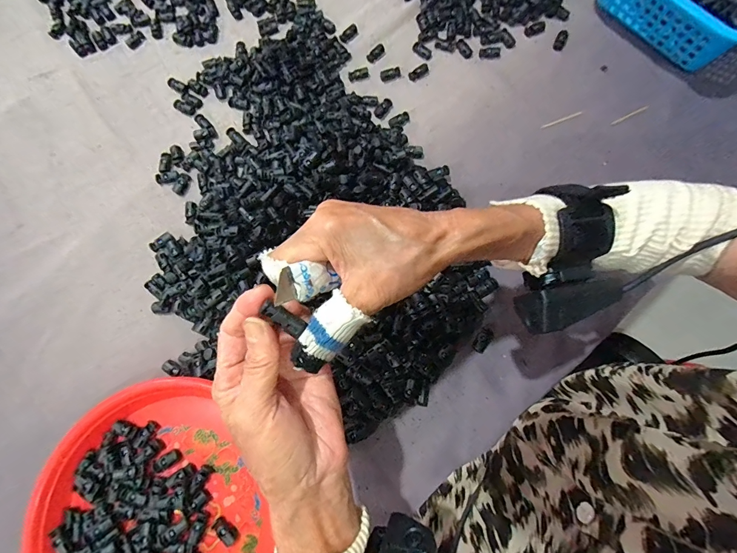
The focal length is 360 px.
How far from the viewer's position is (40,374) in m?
0.406

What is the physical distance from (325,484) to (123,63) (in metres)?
0.607

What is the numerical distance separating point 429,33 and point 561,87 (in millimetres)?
197

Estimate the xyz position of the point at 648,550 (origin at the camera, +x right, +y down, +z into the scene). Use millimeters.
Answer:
(151, 147, 194)

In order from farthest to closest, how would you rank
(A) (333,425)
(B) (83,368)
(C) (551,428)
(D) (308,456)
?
(B) (83,368) > (C) (551,428) > (A) (333,425) > (D) (308,456)

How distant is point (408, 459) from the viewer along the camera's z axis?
374 mm

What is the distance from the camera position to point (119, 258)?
0.436 metres

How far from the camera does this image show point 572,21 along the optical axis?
504 mm

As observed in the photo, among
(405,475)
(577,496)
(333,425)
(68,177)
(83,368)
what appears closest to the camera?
(333,425)

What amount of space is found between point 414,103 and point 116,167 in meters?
0.399

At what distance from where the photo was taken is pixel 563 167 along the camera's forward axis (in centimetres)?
46.2

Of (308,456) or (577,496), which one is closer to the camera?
(308,456)

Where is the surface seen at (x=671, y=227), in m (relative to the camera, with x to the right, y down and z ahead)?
(0.200, -0.032, 0.238)

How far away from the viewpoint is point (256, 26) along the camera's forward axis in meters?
0.514

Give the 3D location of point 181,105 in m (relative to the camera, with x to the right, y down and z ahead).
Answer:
(-0.250, -0.229, 0.481)

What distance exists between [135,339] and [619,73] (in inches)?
27.84

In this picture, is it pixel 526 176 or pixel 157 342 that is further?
pixel 526 176

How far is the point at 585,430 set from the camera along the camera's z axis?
27.7cm

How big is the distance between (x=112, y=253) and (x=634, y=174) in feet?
2.166

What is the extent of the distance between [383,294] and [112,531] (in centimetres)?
38.7

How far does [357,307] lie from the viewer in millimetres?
192

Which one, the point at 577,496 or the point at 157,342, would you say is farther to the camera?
the point at 157,342

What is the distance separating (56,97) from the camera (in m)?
0.502
